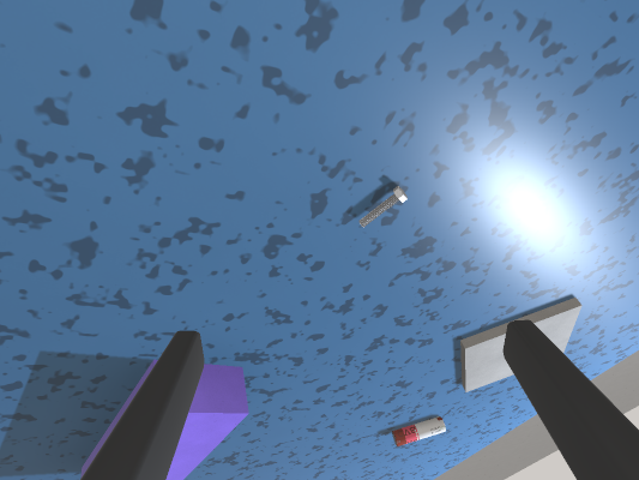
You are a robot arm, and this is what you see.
In camera coordinates, the bolt at 384,205 has a depth of 18.4 cm.
The z-distance from the camera to the tile at 489,343 is 30.8 cm.
The straight-line distance between pixel 118,226 and the battery at 419,431 is 35.3 cm.
Measured from the camera, the battery at 419,431 is 40.8 cm away.
Pixel 315,412 appears at a camera distance of 33.6 cm.
